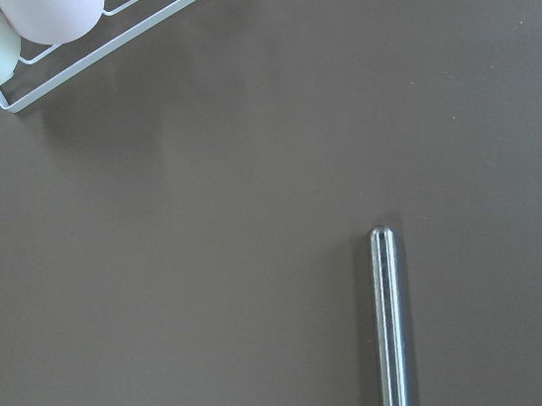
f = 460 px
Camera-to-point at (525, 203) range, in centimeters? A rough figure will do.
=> Approx. 41 cm
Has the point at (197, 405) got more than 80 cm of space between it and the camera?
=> No
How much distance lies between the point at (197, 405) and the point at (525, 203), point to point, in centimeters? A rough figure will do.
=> Approx. 35 cm
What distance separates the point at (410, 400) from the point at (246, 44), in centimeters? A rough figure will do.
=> Approx. 36 cm
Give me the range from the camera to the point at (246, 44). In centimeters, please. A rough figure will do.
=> Approx. 44 cm
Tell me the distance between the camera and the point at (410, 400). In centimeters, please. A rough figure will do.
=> Approx. 41 cm
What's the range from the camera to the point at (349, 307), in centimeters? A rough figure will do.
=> Approx. 42 cm
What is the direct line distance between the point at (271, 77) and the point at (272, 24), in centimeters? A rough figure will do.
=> Approx. 5 cm
